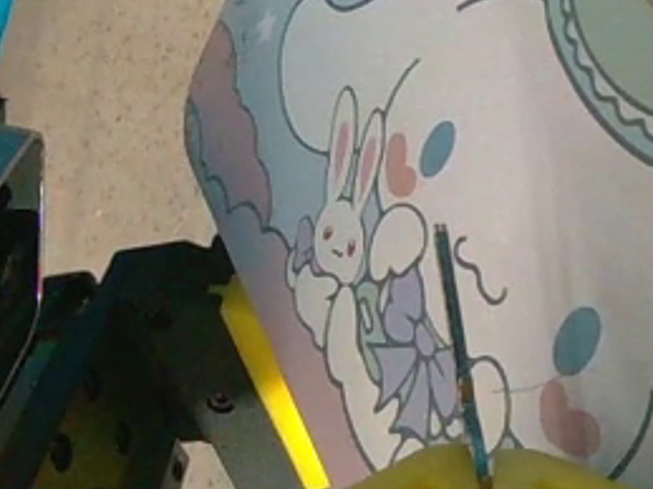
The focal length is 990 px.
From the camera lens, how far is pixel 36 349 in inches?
7.62

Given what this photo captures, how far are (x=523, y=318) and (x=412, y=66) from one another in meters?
0.041

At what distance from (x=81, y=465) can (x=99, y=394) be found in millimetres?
14

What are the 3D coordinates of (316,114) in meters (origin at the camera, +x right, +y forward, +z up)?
(-0.001, 0.153, 0.020)

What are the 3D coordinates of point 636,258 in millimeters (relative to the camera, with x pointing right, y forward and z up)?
(31, 97, -1)

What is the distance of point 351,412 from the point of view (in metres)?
0.137

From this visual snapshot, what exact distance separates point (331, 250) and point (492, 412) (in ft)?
0.134

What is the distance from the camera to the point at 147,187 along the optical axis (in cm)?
40.2

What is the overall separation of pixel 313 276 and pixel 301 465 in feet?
0.265

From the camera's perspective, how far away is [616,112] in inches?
3.95

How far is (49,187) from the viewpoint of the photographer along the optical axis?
50.4cm

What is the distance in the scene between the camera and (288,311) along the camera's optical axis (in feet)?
0.504

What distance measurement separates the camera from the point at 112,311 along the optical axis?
20.0cm

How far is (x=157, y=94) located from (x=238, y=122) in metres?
0.239

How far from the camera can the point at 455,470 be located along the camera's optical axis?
8.7 centimetres

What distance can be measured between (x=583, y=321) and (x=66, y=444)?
0.359 ft

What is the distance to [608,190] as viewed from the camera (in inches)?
3.96

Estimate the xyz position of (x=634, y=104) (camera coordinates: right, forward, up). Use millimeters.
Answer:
(32, 98, 14)
